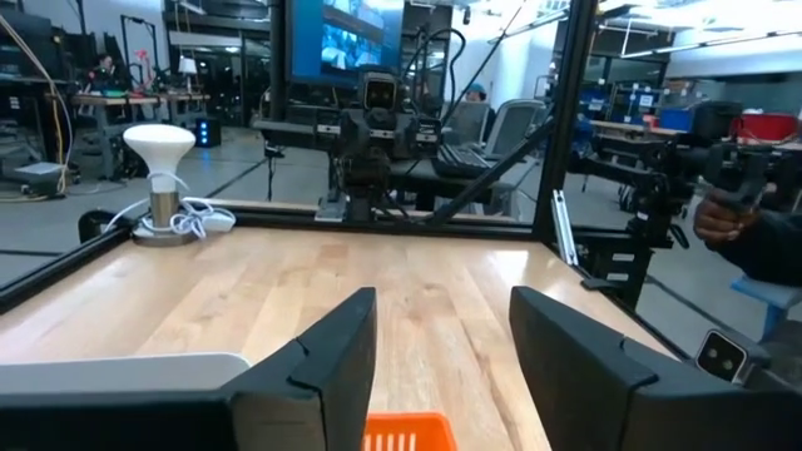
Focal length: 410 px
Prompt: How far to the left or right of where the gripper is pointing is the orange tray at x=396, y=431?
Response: left: 15 mm

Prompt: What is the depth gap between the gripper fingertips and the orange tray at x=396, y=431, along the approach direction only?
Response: ~100 mm

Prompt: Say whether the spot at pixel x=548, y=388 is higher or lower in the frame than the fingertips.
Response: lower

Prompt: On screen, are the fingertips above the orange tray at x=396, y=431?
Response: yes

